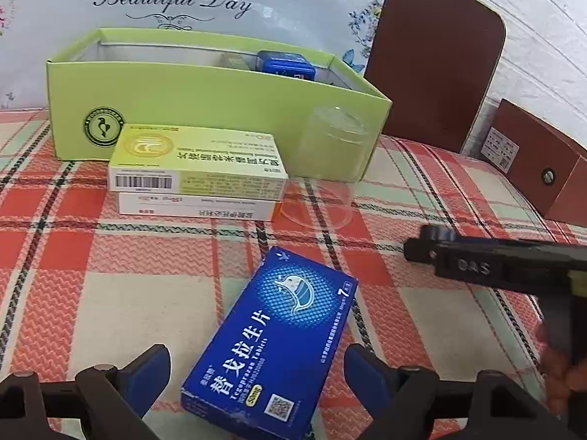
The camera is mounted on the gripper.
**Cutting the print down the middle and keeping only the right piece, would you still have most of the yellow medicine box at (197, 158)?
A) yes
B) no**
B) no

**If this photo were printed and then turned round through a full circle, which side would the yellow medicine box at (197, 158) be on, right or left?
A) right
B) left**
B) left

